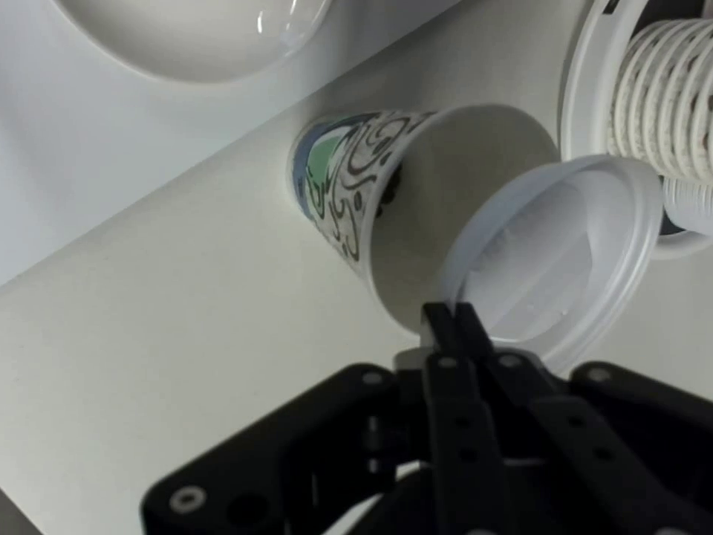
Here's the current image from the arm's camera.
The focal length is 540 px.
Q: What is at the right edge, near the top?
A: A stack of nested cups
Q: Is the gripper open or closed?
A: The gripper is closed.
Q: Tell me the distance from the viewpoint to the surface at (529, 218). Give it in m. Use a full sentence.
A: The surface at (529, 218) has a depth from the camera of 0.19 m.
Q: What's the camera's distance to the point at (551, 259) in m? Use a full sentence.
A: In camera coordinates, the point at (551, 259) has a depth of 0.20 m.
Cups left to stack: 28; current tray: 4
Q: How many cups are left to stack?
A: There are 28 cups left to stack.
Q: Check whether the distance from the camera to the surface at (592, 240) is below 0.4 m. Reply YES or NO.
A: YES.
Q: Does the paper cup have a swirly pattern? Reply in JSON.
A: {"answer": "yes"}
